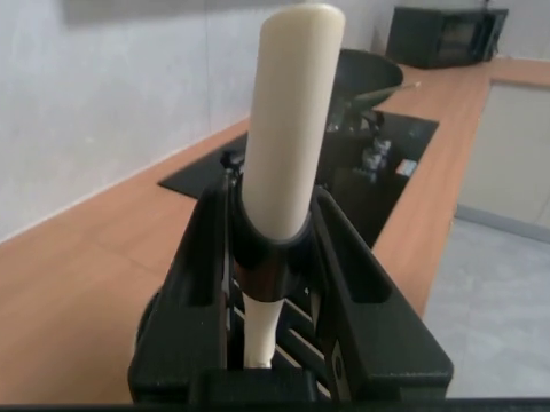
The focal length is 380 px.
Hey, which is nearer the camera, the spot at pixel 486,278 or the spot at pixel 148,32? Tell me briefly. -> Going with the spot at pixel 148,32.
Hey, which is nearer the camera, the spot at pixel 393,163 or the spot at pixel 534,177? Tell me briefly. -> Going with the spot at pixel 393,163.
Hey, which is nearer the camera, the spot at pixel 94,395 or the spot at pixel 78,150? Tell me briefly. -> Going with the spot at pixel 94,395.
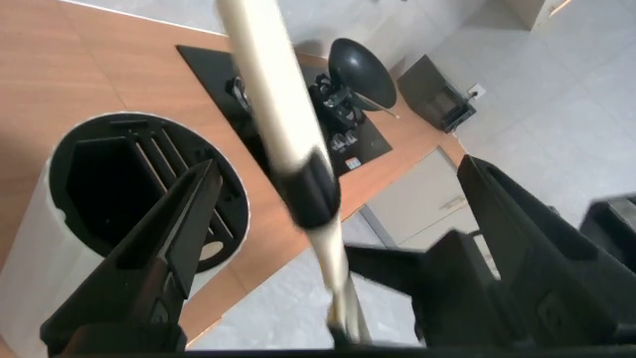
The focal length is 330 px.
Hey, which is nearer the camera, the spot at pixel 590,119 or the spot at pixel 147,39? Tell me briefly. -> Going with the spot at pixel 147,39.
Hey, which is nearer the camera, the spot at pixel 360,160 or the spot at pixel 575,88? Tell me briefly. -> Going with the spot at pixel 360,160.
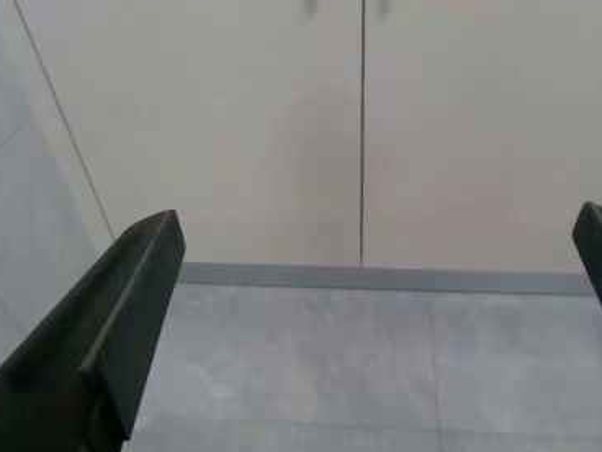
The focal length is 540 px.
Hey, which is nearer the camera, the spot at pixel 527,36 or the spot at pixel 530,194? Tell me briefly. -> Going with the spot at pixel 527,36.
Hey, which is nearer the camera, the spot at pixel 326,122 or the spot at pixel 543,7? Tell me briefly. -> Going with the spot at pixel 543,7.
